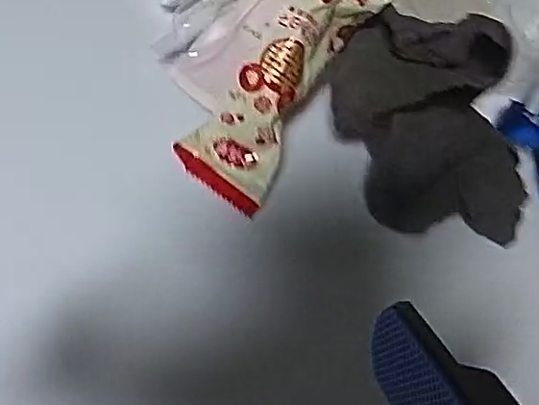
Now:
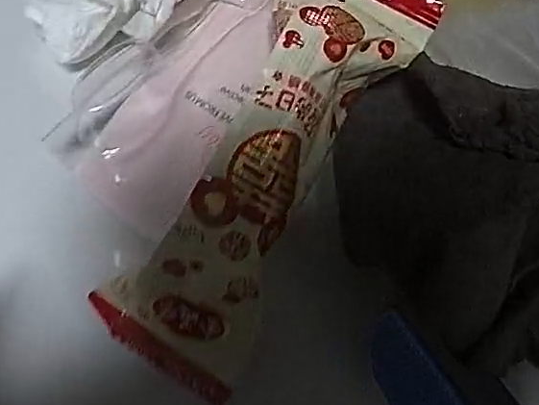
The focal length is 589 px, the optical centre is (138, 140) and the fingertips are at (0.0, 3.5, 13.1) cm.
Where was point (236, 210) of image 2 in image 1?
[263, 83]
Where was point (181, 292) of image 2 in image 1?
[229, 136]
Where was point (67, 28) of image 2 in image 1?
out of view
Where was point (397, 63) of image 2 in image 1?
[370, 9]
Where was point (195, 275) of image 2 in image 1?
[239, 123]
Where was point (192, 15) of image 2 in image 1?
out of view
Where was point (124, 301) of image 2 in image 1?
[196, 145]
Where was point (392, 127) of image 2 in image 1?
[366, 49]
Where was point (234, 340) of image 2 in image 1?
[263, 167]
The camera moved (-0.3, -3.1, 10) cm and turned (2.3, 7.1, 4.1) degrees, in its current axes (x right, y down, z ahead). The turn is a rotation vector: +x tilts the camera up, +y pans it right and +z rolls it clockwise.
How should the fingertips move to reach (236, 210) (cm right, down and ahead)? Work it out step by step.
Match in image 1: (263, 83)
Lens distortion: small
With the camera's turn undone = (263, 83) rotated by (-2.3, -7.1, -4.1) degrees = (185, 102)
Parallax in y = 102 − 210 = -108 px
Pixels from centre = 102 − 140 = -38 px
Depth = (focal length × move down − pixels from centre × move ahead) / parallax = (589 × (-3.1) − (-38) × 10) / (-108) = (-1825.9 − (-380)) / (-108) = -1445.9 / (-108) = 13.4 cm
Right of the camera = (x − centre x) × depth / focal length = (236 − 138) × 13.4 / 589 = 2.2 cm
Down from the camera = (y − centre y) × depth / focal length = (210 − 140) × 13.4 / 589 = 1.6 cm
From the fingertips = (right, down, depth) − fingertips = (2.2, 1.6, 13.4) − (0.0, 3.5, 13.1) = (2.2, -1.9, 0.3) cm
Would closing now pinch that exact spot? maybe
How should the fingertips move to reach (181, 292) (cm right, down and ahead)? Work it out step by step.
Match in image 1: (229, 136)
Lens distortion: small
With the camera's turn undone = (229, 136) rotated by (-2.3, -7.1, -4.1) degrees = (156, 156)
Parallax in y = 156 − 292 = -136 px
Pixels from centre = 156 − 140 = 16 px
Depth = (focal length × move down − pixels from centre × move ahead) / parallax = (589 × (-3.1) − 16 × 10) / (-136) = (-1825.9 − 160) / (-136) = -1985.9 / (-136) = 14.6 cm
Right of the camera = (x − centre x) × depth / focal length = (181 − 138) × 14.6 / 589 = 1.1 cm
Down from the camera = (y − centre y) × depth / focal length = (292 − 140) × 14.6 / 589 = 3.8 cm
From the fingertips = (right, down, depth) − fingertips = (1.1, 3.8, 14.6) − (0.0, 3.5, 13.1) = (1.1, 0.3, 1.5) cm
Would closing now pinch that exact spot? maybe
